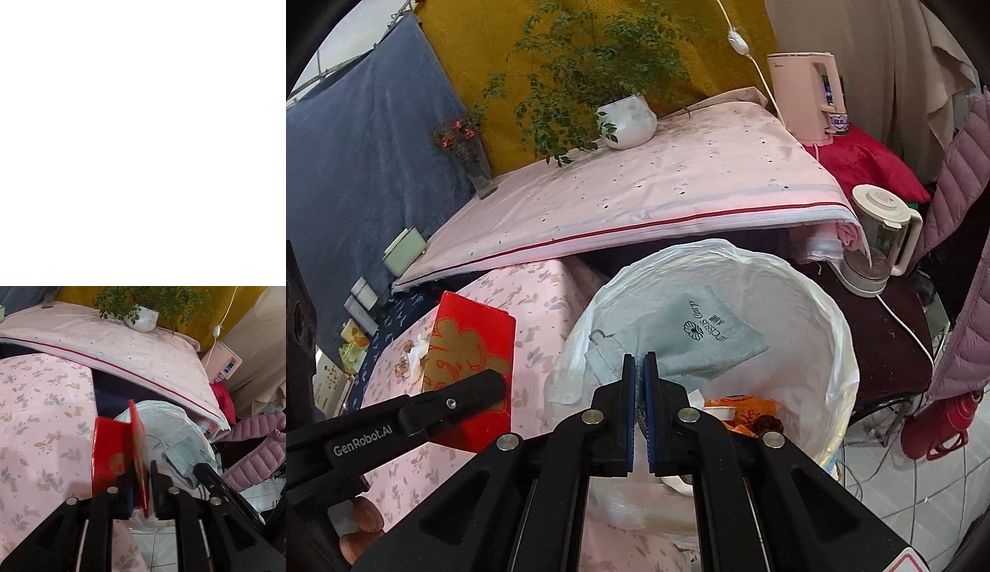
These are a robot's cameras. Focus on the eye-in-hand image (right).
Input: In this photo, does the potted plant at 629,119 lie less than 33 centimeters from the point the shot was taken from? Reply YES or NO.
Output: NO
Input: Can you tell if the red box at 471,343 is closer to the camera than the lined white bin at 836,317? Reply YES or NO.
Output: YES
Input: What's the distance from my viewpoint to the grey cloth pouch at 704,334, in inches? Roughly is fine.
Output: 5 inches
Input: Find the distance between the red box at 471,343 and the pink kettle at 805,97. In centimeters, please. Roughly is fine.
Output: 73 centimeters
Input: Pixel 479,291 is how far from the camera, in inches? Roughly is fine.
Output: 17 inches
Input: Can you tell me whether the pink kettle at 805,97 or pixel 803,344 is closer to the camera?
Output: Pixel 803,344
